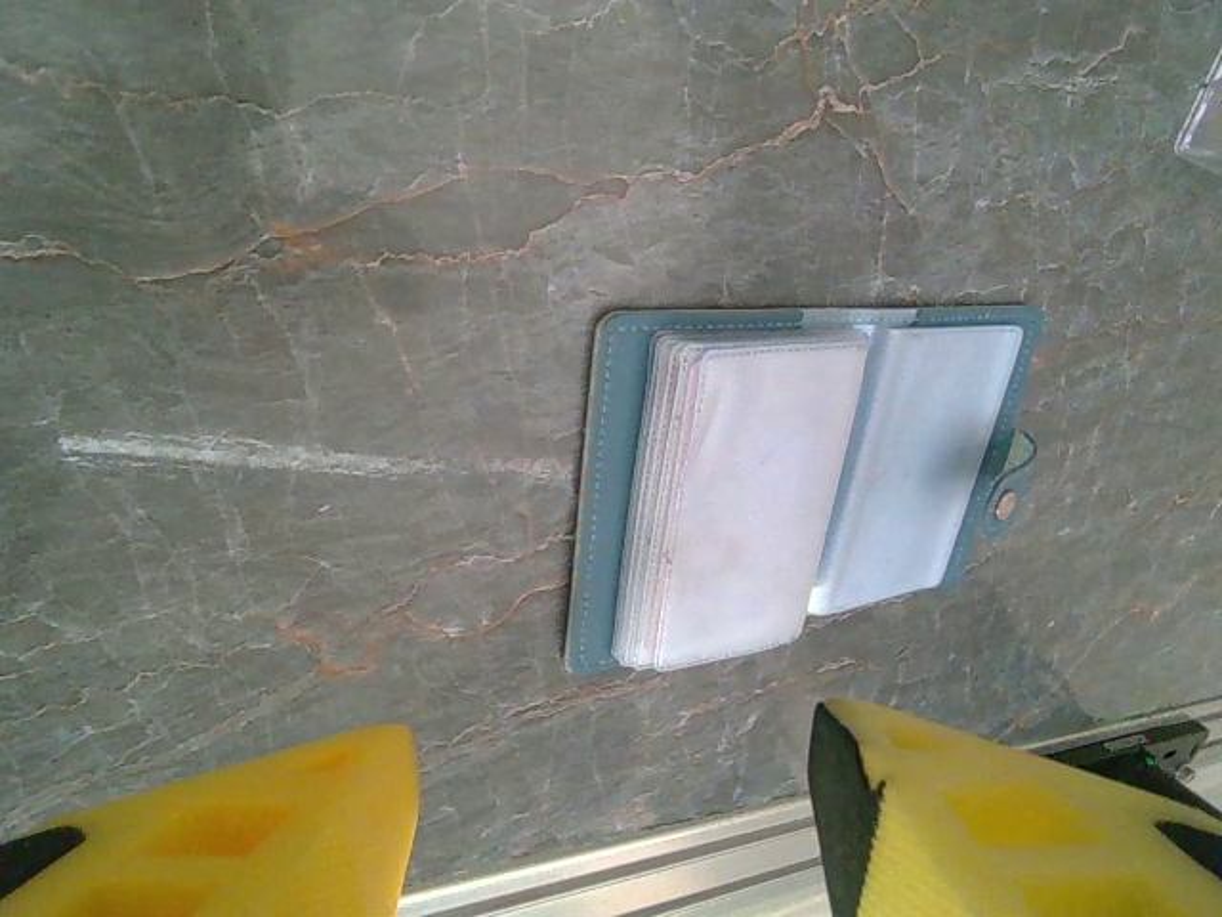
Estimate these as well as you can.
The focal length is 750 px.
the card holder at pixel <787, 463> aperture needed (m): 0.090
